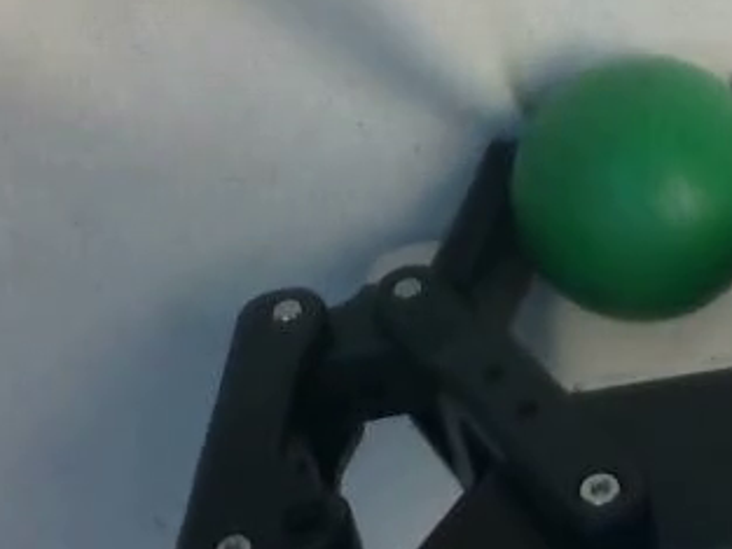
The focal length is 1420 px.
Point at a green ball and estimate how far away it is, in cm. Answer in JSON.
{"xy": [641, 188], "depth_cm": 20.9}
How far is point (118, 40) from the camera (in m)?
0.23
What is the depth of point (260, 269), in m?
0.26
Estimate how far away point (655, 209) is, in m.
0.21
